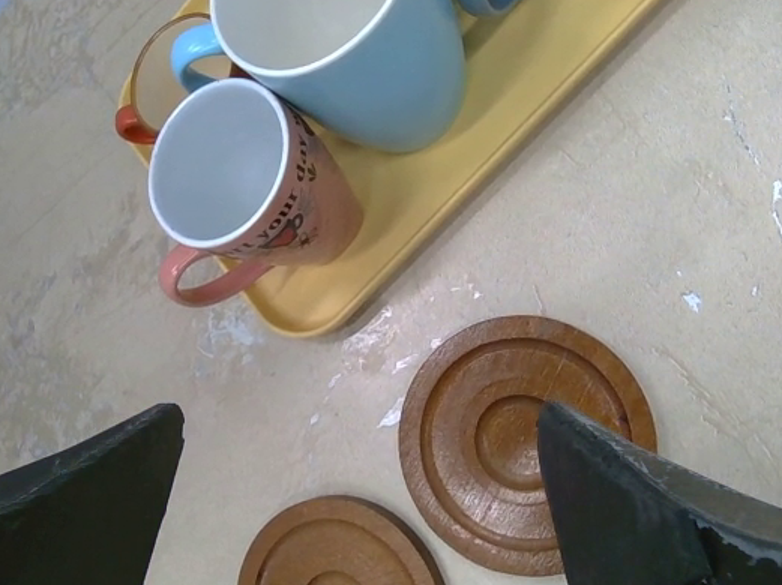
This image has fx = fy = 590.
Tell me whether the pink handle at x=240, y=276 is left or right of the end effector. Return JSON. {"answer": "left"}
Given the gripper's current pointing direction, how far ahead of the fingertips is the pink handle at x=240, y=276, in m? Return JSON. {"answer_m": 0.126}
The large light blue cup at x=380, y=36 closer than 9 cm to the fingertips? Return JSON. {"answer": false}
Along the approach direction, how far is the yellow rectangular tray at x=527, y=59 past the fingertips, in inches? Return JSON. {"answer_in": 7.7}
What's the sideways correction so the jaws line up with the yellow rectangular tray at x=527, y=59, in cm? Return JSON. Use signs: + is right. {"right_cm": 7.5}
